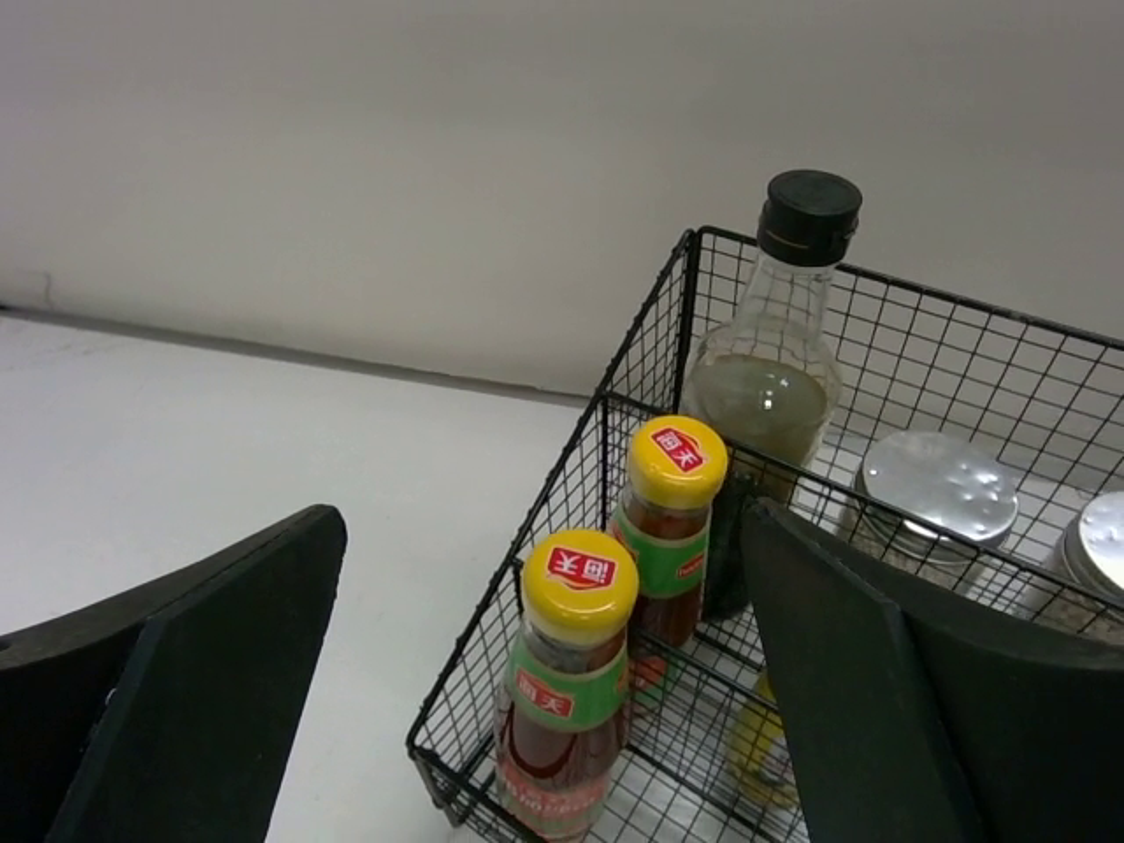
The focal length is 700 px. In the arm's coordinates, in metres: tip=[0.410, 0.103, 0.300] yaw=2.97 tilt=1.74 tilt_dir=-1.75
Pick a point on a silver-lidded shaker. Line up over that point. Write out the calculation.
Silver-lidded shaker: at (938, 478)
Spot straight below the gripper: (569, 797)
Gap right in the picture: about 0.145 m
Gap up in the picture: about 0.087 m
Picture right, in the arm's axes = (cos(yaw), sin(yaw)) = (cos(2.97), sin(2.97)) = (-0.985, 0.171)
Picture up, in the arm's axes = (-sin(yaw), cos(yaw)) = (-0.171, -0.985)
Move = gap right * picture right + gap up * picture up = 0.145 * (-0.985, 0.171) + 0.087 * (-0.171, -0.985) = (-0.158, -0.061) m
Target = tip + move = (0.410, 0.103) + (-0.158, -0.061) = (0.252, 0.042) m
Length of the move = sqrt((-0.158)^2 + (-0.061)^2) = 0.169 m
Lined up before moving (within 0.02 m)? 0.169 >= 0.02, so no
